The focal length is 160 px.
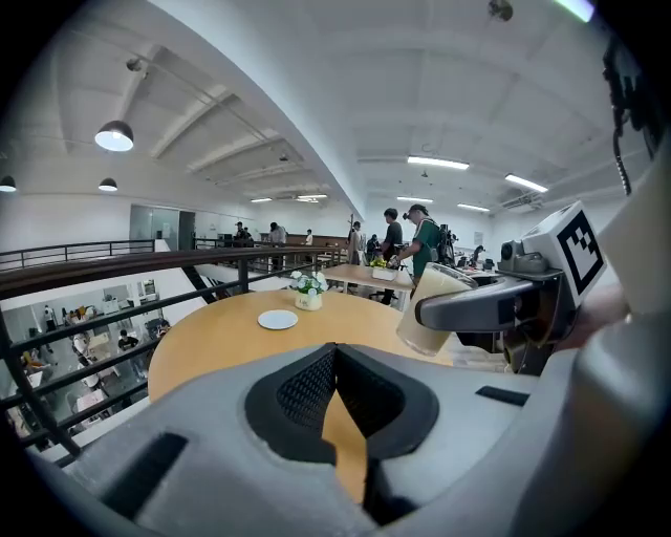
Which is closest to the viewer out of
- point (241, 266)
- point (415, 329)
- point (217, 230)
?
point (415, 329)

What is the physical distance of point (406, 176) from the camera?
4526 mm

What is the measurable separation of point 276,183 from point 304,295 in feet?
20.93

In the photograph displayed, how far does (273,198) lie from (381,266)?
6168mm

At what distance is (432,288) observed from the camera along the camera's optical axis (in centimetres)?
12.6

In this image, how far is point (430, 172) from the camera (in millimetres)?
4002

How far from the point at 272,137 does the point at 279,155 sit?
71.1 cm

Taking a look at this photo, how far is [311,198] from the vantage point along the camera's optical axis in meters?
6.11

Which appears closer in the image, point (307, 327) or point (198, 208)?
point (307, 327)

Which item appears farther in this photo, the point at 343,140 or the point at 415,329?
the point at 343,140

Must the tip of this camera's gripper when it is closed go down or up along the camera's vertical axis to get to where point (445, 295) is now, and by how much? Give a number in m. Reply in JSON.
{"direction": "up", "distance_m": 0.032}

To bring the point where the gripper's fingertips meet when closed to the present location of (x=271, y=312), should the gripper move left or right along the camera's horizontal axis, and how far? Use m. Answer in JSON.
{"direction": "left", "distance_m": 0.285}

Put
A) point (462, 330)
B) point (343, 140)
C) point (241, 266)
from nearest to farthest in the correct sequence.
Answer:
point (462, 330), point (241, 266), point (343, 140)

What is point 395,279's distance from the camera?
1.68 m

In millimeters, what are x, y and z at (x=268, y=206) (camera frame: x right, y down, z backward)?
(-3069, -2804, -6648)

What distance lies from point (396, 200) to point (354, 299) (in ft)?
19.71

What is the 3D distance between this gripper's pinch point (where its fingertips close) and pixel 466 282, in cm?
10.8

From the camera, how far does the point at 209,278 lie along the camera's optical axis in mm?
4423

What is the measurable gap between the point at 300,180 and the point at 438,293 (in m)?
6.37

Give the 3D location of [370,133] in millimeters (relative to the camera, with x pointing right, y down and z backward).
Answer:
(758, -2963, -2854)

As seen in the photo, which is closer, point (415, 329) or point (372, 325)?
point (415, 329)

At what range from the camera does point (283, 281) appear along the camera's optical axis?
3.74 metres

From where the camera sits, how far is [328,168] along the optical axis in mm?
2080

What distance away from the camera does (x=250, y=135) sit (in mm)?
2952

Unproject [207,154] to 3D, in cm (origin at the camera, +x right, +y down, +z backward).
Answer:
(-391.3, -342.4, -338.8)

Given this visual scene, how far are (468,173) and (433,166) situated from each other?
114.8 centimetres

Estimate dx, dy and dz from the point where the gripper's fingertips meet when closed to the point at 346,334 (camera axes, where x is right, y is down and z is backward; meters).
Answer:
(0.029, 0.190, -0.443)
